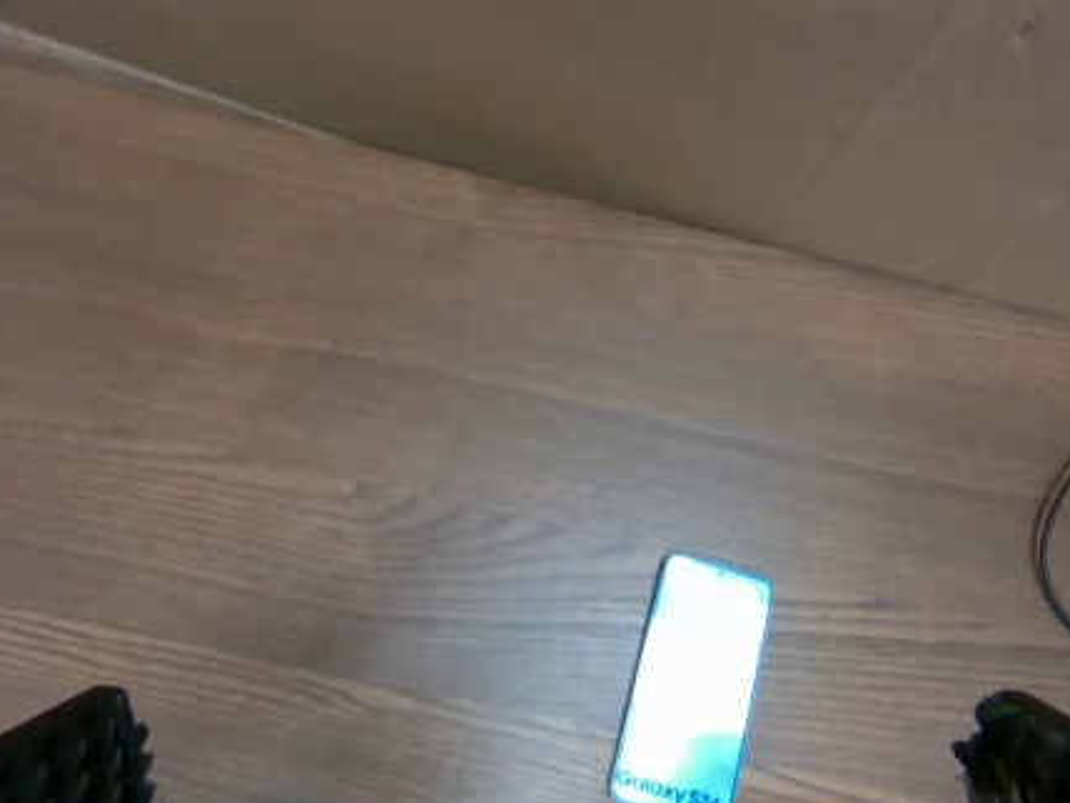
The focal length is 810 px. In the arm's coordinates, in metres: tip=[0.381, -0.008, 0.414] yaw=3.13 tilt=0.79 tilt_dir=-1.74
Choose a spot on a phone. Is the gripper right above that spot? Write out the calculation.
Phone: pixel (694, 689)
Where the gripper would land: (428, 727)
Offset right in the image ≈ 0.164 m
Offset up in the image ≈ 0.023 m
Image right, in the arm's axes = (cos(yaw), sin(yaw)) = (cos(3.13), sin(3.13)) = (-1.000, 0.012)
Image up, in the arm's axes = (-sin(yaw), cos(yaw)) = (-0.012, -1.000)
Move = offset right × image right + offset up × image up = 0.164 × (-1.000, 0.012) + 0.023 × (-0.012, -1.000) = (-0.164, -0.021) m
New position = tip + move = (0.381, -0.008) + (-0.164, -0.021) = (0.217, -0.029) m
Distance to move = √((-0.164)² + (-0.021)²) = 0.165 m
Lined up (within 0.02 m)? 0.165 ≥ 0.02, so no
